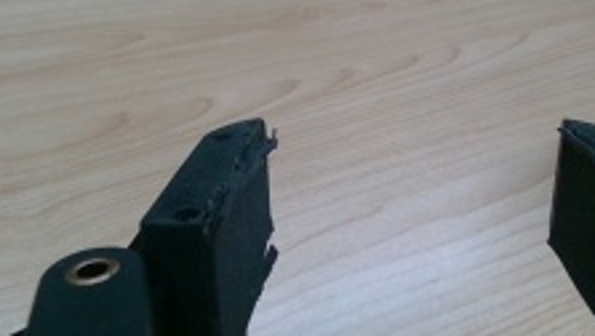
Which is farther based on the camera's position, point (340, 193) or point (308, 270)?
point (340, 193)

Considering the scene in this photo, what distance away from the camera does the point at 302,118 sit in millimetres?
306

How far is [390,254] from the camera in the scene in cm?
25.5

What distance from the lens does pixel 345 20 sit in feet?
1.223

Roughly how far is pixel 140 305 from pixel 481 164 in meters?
0.262

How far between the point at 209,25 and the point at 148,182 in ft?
0.413

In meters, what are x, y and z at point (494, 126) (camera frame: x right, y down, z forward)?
(0.113, -0.024, 0.321)

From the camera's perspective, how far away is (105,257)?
0.072m

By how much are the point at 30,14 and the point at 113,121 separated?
0.099 metres

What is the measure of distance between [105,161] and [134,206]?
0.098 feet

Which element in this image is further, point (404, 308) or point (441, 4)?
point (441, 4)

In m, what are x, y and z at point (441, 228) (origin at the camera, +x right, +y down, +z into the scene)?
(0.068, 0.028, 0.268)

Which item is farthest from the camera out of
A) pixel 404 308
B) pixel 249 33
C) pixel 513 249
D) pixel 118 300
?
pixel 249 33

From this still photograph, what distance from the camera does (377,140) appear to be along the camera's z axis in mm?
301

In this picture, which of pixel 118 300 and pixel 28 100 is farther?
pixel 28 100

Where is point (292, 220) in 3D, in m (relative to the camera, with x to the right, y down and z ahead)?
(-0.002, 0.023, 0.261)

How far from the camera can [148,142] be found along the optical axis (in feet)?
0.921

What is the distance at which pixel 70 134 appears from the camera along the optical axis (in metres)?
0.278

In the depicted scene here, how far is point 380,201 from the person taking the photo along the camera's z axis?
27.4 centimetres

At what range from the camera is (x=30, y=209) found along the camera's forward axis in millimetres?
249

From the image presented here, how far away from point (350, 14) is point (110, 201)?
8.01 inches

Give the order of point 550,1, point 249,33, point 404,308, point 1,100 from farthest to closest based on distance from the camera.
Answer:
point 550,1
point 249,33
point 1,100
point 404,308

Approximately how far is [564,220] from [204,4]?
1.012ft
